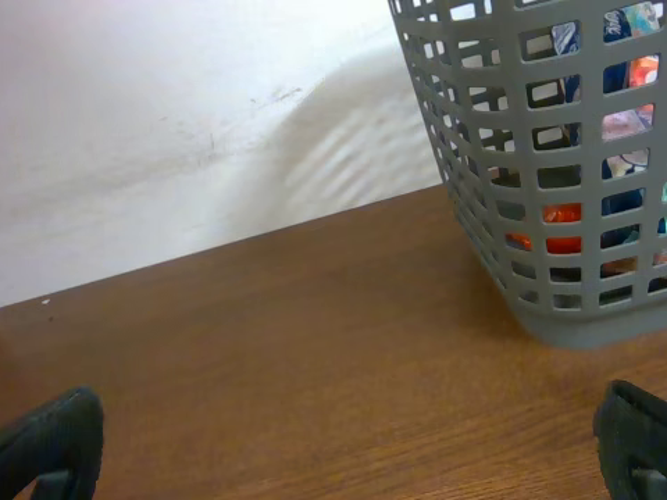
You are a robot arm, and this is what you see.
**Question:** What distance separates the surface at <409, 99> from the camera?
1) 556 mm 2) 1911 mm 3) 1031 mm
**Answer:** 1

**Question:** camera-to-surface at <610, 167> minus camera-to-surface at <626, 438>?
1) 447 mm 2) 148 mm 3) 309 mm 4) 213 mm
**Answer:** 2

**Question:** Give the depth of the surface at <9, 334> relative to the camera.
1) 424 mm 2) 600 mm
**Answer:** 2

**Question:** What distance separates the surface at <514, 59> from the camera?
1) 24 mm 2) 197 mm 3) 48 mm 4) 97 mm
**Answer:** 2

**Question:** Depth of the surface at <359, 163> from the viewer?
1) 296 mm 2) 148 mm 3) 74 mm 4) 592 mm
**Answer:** 4

